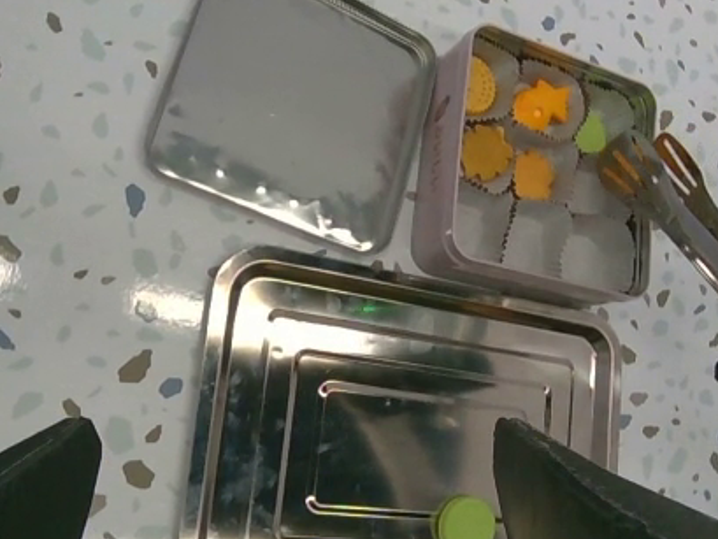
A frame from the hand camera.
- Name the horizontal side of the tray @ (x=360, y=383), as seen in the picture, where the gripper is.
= left
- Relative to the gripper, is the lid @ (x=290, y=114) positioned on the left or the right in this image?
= left
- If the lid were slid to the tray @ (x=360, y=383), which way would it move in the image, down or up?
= down
